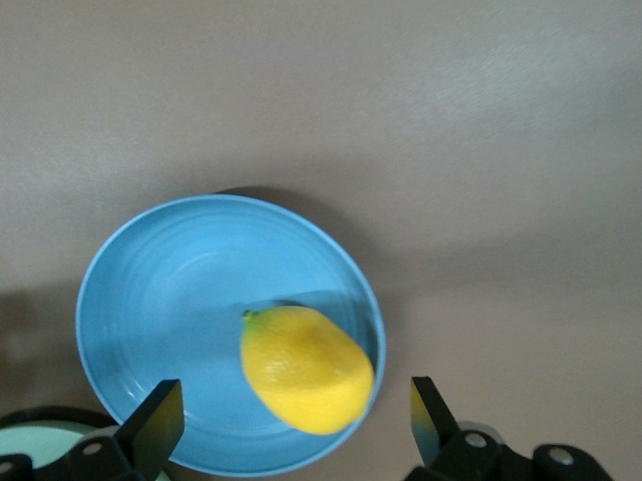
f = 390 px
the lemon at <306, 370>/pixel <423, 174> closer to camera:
The lemon at <306, 370>
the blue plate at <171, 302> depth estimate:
25.9 cm
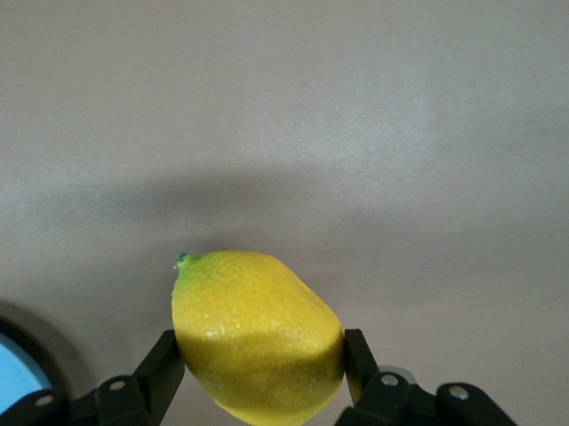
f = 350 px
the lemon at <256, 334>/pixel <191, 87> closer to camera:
The lemon at <256, 334>
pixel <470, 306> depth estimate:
26.5 cm
